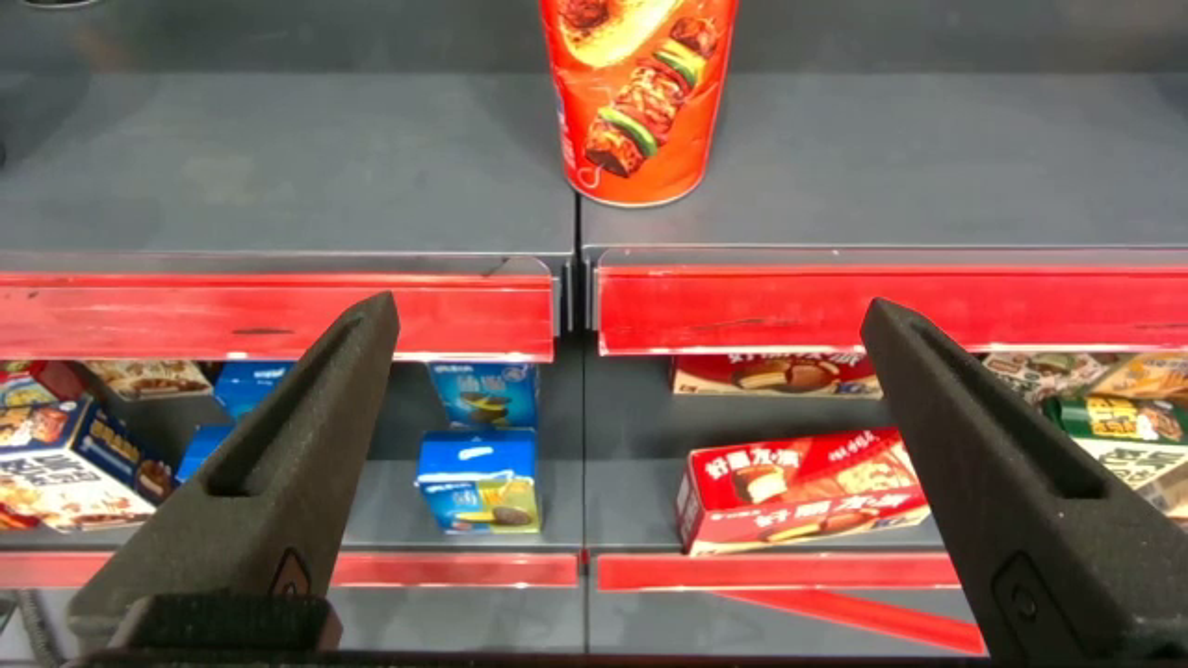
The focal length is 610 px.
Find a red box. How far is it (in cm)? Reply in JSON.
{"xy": [773, 492], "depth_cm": 46.3}
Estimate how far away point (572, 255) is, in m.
0.25
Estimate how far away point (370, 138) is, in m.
0.30
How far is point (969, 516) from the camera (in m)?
0.09
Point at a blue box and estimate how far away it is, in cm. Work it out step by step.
Pixel: (476, 470)
Edges: (416, 485), (533, 481)
Apparent span = sqrt((533 - 416)**2 + (485 - 481)**2) = 117 px
Actual span ~ 8.8 cm
Depth = focal length * actual span / apparent span = 610 * 8.8 / 117 = 45.9 cm
